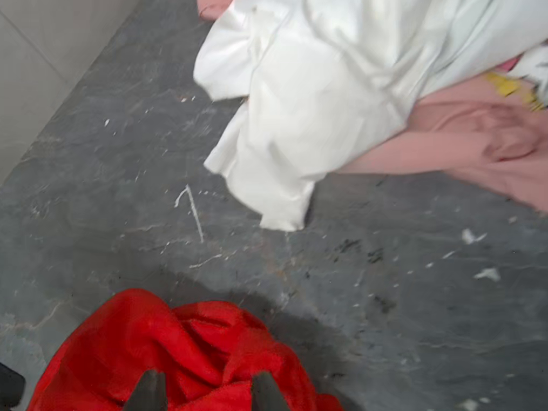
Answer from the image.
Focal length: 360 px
Give the depth of point (418, 126) relative to the camera. I need it in centimetres. Just the number. 28.0
Range to the cloth at (203, 345), in centimetres? Just the number. 24.6
When you look at this photo, can you tell me which of the two, point (296, 345) or point (110, 283), is positioned farther away from the camera that took it? point (110, 283)
I'd like the distance from the camera to point (546, 292). I need it in centimetres. Just the number. 24.2
